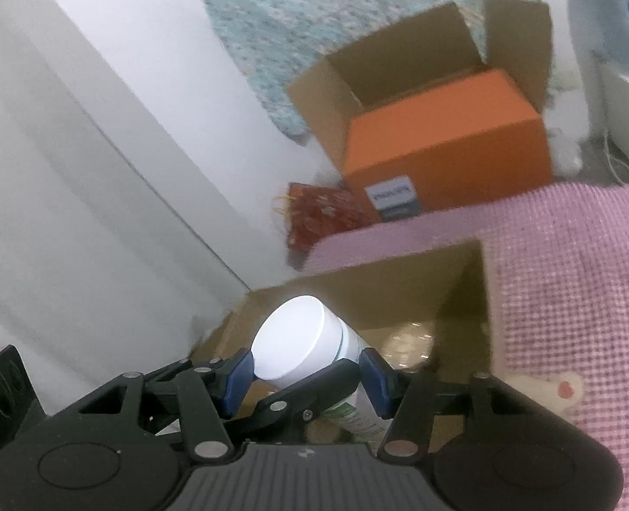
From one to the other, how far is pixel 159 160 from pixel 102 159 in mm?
248

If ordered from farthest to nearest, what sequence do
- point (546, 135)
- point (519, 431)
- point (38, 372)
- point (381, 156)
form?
point (38, 372) → point (381, 156) → point (546, 135) → point (519, 431)

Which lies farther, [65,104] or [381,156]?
[65,104]

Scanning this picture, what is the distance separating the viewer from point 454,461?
1.88 inches

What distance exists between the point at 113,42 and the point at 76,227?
649 mm

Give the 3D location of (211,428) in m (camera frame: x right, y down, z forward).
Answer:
(-0.022, 0.037, 0.061)

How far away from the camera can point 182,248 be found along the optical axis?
1228mm

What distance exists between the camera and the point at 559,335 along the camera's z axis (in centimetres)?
25.2

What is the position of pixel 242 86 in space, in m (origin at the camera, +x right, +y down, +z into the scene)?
(-0.295, -0.715, 1.219)

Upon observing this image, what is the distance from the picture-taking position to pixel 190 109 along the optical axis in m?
0.98

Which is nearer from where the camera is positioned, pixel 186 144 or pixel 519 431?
pixel 519 431

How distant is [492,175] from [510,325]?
0.35 metres

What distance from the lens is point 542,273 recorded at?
310mm

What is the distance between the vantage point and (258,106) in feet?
4.20

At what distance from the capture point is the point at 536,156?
18.68 inches

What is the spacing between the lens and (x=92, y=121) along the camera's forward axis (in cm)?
92.8

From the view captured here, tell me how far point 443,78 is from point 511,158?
1.374 ft
